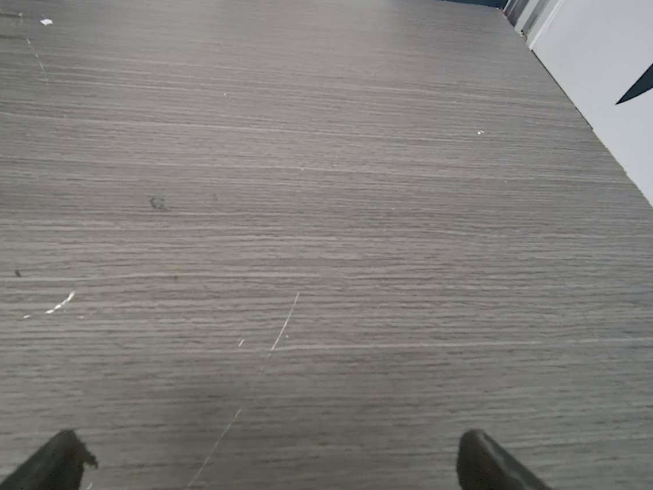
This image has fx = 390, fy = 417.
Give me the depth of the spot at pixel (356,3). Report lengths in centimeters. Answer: Somewhere near 35.5 centimeters.
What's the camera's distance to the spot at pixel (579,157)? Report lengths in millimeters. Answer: Approximately 290 millimeters.
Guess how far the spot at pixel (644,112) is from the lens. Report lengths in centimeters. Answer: Looks like 35.2 centimeters.
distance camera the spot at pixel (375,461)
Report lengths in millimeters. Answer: It's roughly 145 millimeters from the lens.
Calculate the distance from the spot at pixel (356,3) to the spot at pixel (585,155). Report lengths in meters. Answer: Around 0.222 meters, point to point.
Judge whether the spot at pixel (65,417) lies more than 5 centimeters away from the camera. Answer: Yes
